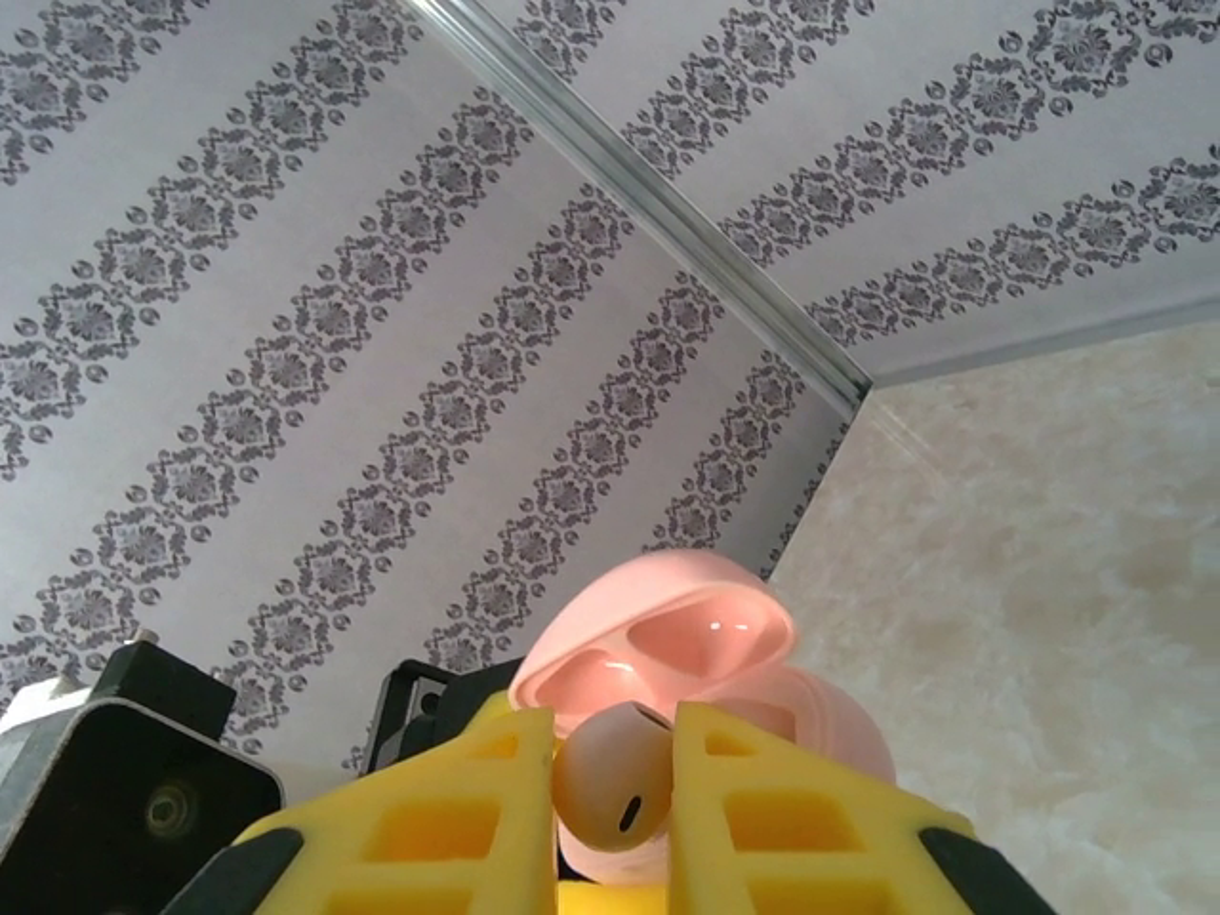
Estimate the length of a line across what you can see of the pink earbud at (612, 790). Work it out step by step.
Actual size ≈ 1.5 cm
Edge pixels: (612, 706), (612, 851)
Size in the image = 851 - 706 = 145 px
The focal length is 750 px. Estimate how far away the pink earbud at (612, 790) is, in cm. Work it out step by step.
Depth = focal length × actual size / size in the image = 750 × 1.5 / 145 = 7.8 cm
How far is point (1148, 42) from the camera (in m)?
0.436
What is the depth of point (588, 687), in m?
0.117
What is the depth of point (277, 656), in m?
0.626
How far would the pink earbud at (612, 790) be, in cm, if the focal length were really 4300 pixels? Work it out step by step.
Depth = focal length × actual size / size in the image = 4300 × 1.5 / 145 = 44.5 cm
